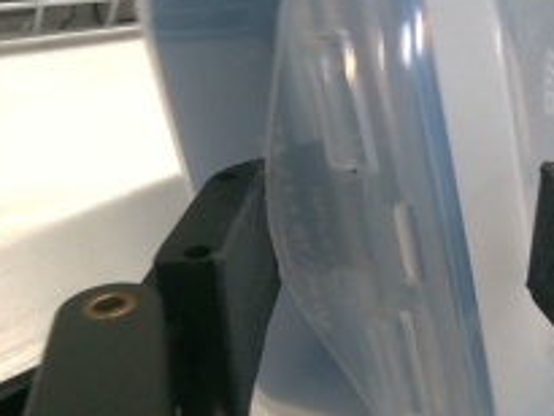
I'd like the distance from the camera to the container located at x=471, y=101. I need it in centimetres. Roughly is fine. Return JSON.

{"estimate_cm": 11}

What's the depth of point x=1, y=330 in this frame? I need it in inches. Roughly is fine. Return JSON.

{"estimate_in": 13}

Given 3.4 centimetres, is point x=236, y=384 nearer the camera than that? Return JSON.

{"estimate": false}

